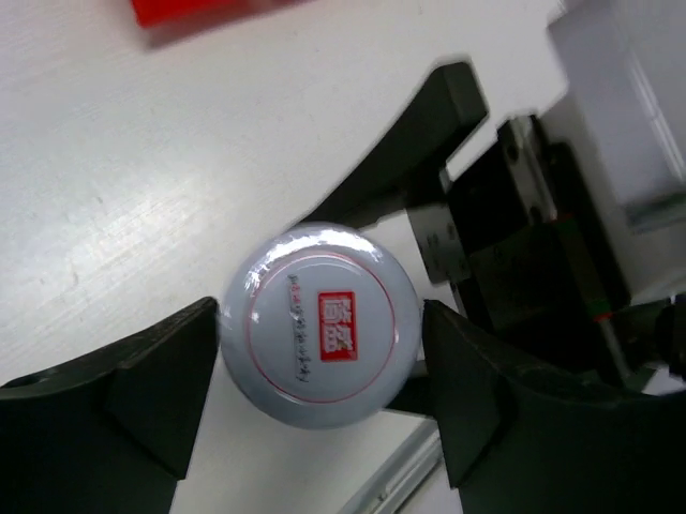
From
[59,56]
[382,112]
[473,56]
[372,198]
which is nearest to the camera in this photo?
[372,198]

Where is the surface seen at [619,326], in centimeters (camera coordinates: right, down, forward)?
(8.0, 1.8, 11.7)

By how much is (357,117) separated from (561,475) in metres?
0.348

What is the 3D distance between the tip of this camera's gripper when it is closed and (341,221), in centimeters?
4.0

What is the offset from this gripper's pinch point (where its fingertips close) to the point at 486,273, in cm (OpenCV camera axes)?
(6.0, -1.2, 0.2)

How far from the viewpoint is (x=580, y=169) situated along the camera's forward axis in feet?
0.377

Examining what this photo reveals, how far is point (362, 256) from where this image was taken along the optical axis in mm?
133

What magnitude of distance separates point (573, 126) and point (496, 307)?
0.065 metres

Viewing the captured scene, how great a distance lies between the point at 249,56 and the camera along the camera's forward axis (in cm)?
34.1

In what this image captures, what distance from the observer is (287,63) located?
35.3 cm

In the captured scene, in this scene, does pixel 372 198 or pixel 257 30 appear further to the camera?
pixel 257 30

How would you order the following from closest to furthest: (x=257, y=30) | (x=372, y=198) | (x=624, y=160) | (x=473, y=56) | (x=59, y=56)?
(x=624, y=160) < (x=372, y=198) < (x=59, y=56) < (x=257, y=30) < (x=473, y=56)

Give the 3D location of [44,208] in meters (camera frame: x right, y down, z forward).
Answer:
(-0.193, -0.035, 0.277)

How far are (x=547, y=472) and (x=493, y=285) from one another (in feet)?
0.303

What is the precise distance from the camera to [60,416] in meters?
0.064

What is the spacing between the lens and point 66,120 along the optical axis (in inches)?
11.32

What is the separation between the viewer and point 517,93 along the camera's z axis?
44.4cm

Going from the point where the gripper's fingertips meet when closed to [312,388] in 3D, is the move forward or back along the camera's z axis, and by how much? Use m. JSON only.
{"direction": "back", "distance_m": 0.023}

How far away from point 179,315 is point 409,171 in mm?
86

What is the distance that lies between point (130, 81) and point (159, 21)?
47 millimetres

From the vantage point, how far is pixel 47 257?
0.274 m

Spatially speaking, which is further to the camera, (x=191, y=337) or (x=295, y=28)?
(x=295, y=28)

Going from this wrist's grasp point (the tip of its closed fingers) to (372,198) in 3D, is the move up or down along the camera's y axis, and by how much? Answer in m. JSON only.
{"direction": "up", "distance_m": 0.040}

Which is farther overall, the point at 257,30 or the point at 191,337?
the point at 257,30

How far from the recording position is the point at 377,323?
0.131 metres

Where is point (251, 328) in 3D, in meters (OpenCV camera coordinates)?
(-0.025, 0.020, 0.126)

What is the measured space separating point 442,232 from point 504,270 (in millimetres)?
43
